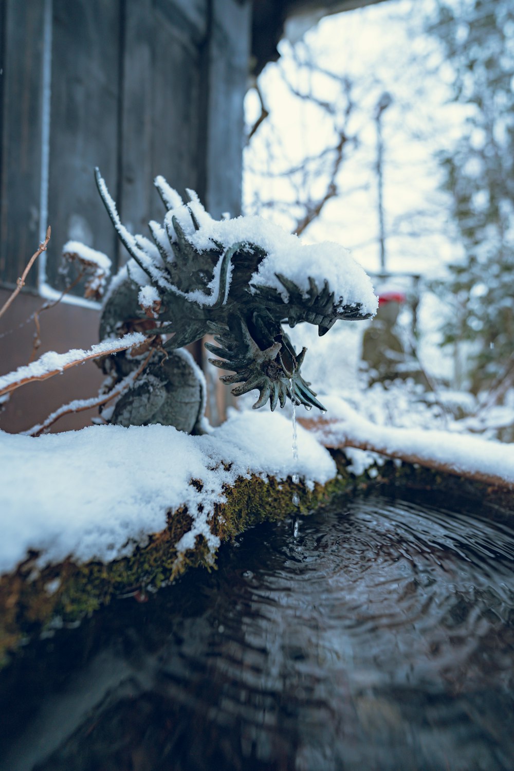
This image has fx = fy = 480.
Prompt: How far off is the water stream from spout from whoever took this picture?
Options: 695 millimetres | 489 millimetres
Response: 695 millimetres

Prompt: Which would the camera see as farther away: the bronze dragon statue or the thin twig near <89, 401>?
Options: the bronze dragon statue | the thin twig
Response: the thin twig

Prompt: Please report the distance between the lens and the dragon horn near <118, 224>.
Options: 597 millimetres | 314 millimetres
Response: 597 millimetres

